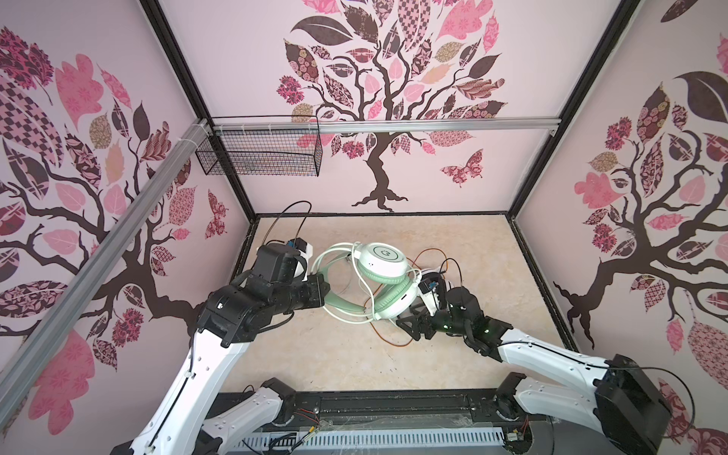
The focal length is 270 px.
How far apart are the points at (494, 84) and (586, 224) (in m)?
0.525
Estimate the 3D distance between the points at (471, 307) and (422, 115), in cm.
65.9
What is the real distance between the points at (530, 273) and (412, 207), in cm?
54.4
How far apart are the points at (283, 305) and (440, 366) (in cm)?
57.1
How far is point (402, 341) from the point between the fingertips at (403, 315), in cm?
12.9
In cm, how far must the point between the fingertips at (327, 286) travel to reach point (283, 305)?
17.8
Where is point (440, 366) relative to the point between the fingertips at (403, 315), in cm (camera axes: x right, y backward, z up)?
11.6, -3.2, -16.1
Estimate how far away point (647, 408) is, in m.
0.433
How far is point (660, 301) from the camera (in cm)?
65.1
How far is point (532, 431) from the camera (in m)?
0.725
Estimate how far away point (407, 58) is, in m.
0.801
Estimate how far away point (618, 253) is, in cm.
75.5
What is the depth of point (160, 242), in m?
0.739
